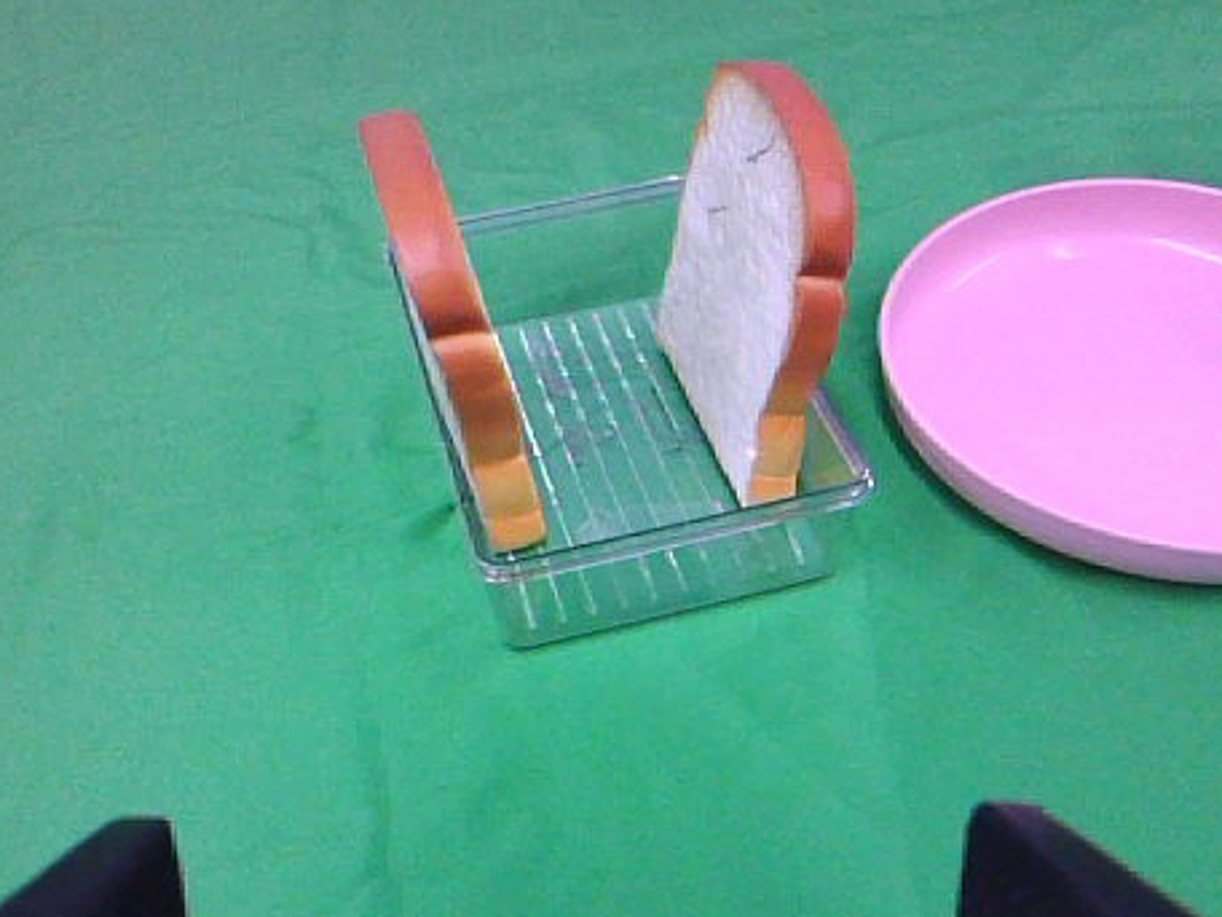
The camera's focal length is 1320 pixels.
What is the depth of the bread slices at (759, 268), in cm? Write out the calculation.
Actual span ≈ 13.8 cm
Endpoints: (719, 464), (799, 76)
Span in the image = √((799 - 719)² + (464 - 76)²) = 396 px
Distance from the camera = focal length · actual span / span in the image = 1320 · 13.8 / 396 = 46.0 cm
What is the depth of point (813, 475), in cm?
45.8
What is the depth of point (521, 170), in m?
0.642
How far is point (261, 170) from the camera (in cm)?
65.0
